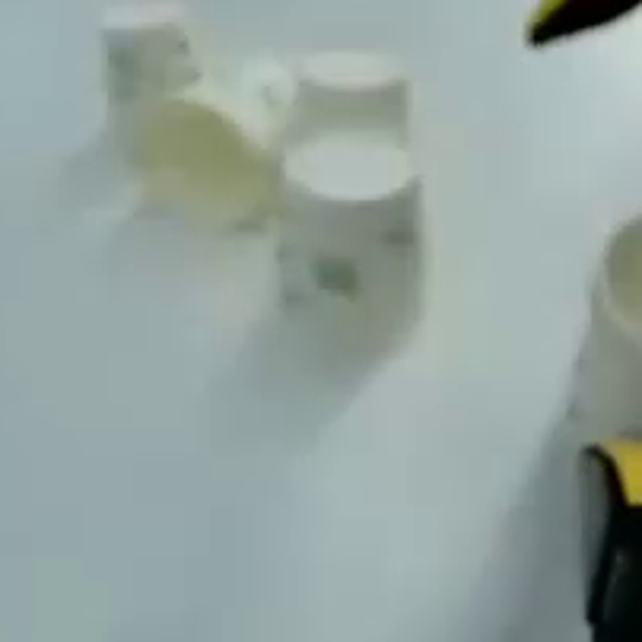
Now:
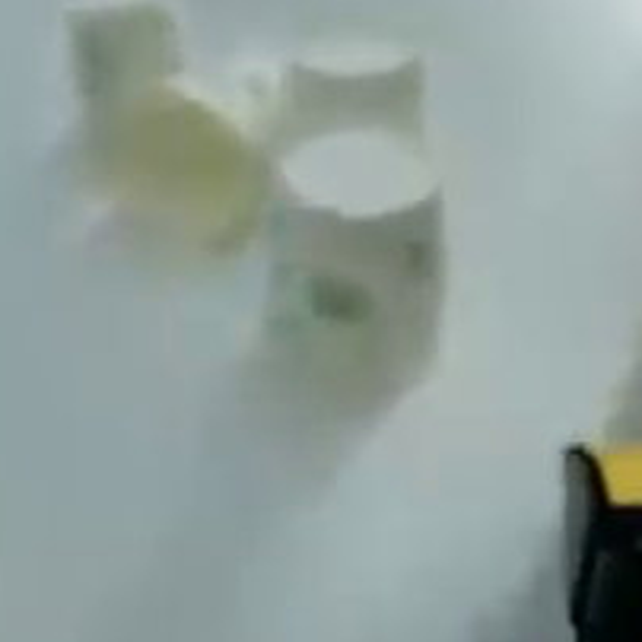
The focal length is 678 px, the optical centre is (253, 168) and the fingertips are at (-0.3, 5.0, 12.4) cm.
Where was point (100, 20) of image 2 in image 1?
[127, 36]
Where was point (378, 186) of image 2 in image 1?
[371, 177]
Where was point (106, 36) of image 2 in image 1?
[133, 48]
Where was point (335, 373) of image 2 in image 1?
[333, 342]
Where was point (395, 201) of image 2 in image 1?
[381, 190]
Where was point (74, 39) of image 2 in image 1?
[106, 50]
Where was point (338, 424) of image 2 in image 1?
[335, 389]
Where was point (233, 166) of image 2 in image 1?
[245, 168]
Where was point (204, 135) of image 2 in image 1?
[220, 139]
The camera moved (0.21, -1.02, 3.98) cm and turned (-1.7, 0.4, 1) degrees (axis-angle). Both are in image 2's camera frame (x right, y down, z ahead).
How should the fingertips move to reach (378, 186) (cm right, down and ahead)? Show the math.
In image 1: (371, 177)
Lens distortion: small
With the camera's turn undone = (371, 177) rotated by (1.7, -0.4, -1) degrees = (366, 155)
Parallax in y = 155 - 186 = -31 px
Pixels from centre = 155 - 168 = -13 px
Depth = (focal length * move down - pixels from centre * move ahead) / parallax = (678 * (-1.02) - (-13) * 3.98) / (-31) = (-691.56 - (-51.74)) / (-31) = -639.82 / (-31) = 20.6 cm
Right of the camera = (x - centre x) * depth / focal length = (378 - 253) * 20.6 / 678 = 3.8 cm
Down from the camera = (y - centre y) * depth / focal length = (186 - 168) * 20.6 / 678 = 0.5 cm
Offset = (right, down, depth) - fingertips = (3.8, 0.5, 20.6) - (-0.3, 5.0, 12.4) = (4.1, -4.5, 8.2) cm
Would the fingertips close on that exact spot? no
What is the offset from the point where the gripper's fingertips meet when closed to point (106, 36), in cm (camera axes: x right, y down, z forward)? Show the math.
In image 1: (133, 48)
Lens distortion: too large to triangulate
Depth by eye ~ 31.7 cm
Right of the camera ~ -7.1 cm
Down from the camera ~ -6.3 cm
Offset = (right, down, depth) - fingertips = (-7.1, -6.3, 31.7) - (-0.3, 5.0, 12.4) = (-6.8, -11.3, 19.3) cm
Would the fingertips close on that exact spot? no
